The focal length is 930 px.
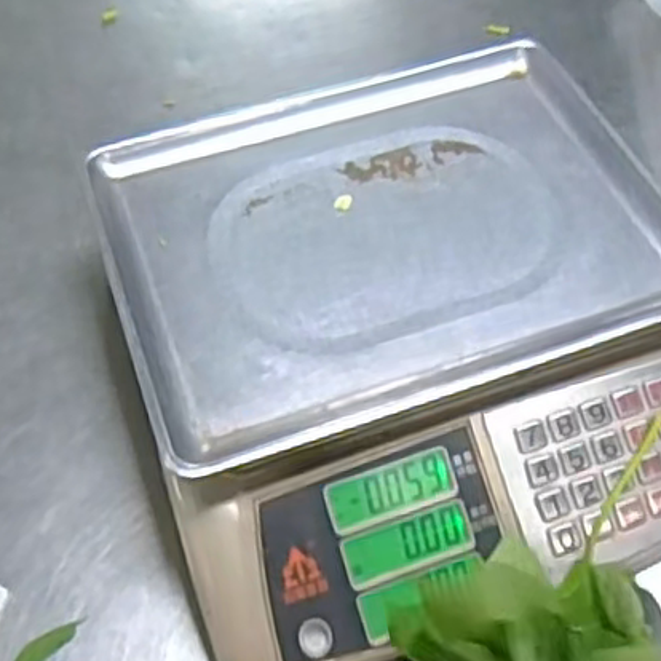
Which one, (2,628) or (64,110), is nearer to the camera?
(2,628)

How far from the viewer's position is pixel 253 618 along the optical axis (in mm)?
499

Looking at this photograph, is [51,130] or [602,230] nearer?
[602,230]

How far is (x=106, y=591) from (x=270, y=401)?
6.18 inches

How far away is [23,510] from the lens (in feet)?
1.88

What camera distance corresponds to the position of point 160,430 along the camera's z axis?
482 millimetres

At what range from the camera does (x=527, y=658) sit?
0.37 m

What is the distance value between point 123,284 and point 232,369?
8.4cm

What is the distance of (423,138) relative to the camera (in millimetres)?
615

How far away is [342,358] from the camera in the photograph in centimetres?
52.1

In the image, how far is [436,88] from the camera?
0.64 meters

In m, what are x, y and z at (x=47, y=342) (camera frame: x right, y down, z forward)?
(-0.197, 0.008, 0.640)

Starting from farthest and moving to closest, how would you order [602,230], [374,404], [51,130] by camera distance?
[51,130] → [602,230] → [374,404]

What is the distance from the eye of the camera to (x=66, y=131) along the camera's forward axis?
0.74 meters

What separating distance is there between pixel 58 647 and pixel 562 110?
457 mm

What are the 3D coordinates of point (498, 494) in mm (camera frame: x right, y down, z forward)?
(94, 91, 529)

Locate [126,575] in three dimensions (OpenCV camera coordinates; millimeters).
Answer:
(-120, 143, 553)

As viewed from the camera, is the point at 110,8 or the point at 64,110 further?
the point at 110,8

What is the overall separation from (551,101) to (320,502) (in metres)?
0.32

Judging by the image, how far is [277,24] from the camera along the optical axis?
83.3 centimetres

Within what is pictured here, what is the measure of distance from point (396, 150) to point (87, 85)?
32.0cm

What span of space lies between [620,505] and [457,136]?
0.25 metres

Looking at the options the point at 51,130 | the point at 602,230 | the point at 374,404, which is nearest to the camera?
the point at 374,404
